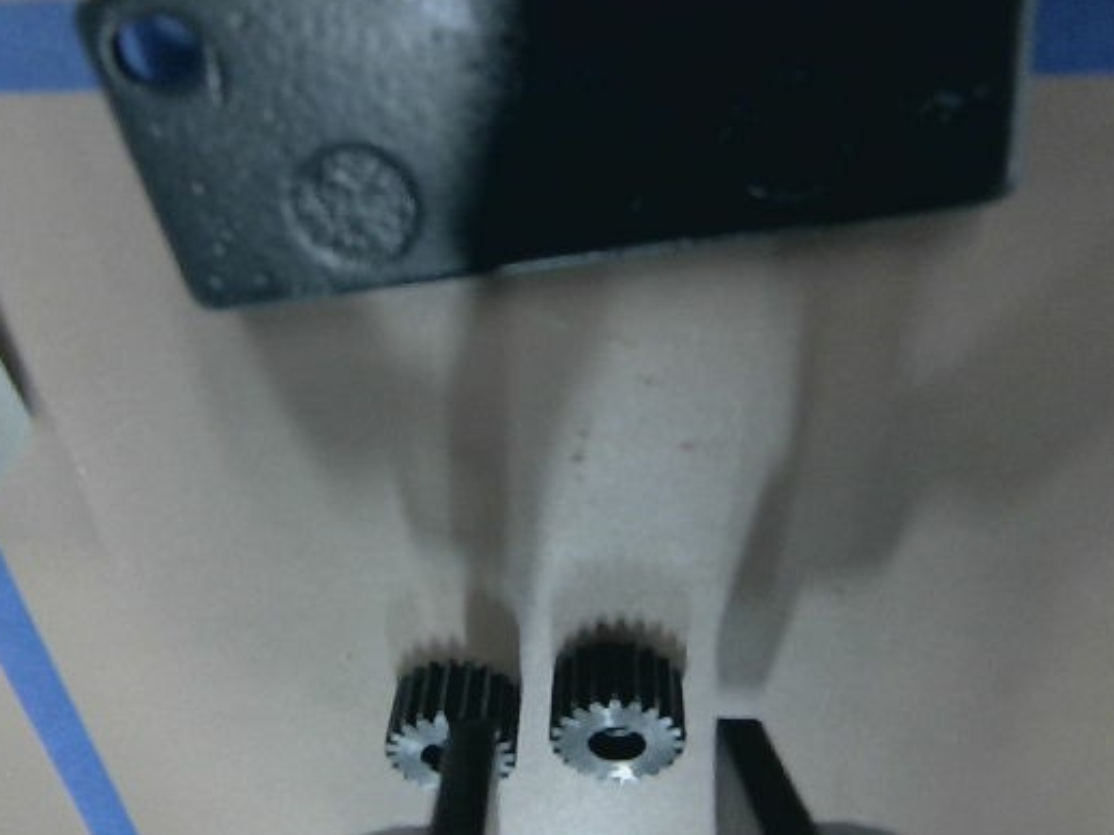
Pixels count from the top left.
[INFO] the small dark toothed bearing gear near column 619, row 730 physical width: 0.020 meters
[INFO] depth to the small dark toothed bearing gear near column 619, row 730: 0.161 meters
